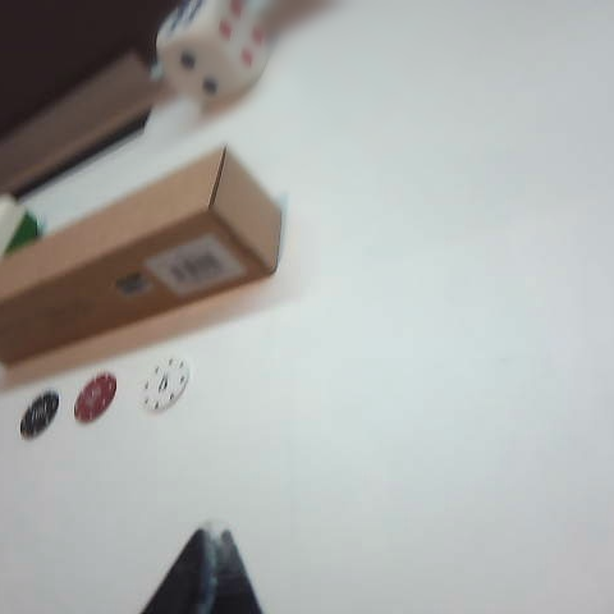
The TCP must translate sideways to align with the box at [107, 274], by 0.107 m left.
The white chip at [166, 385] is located 0.282 m from the end effector's fingertips.
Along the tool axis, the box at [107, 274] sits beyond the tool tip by 0.289 m.
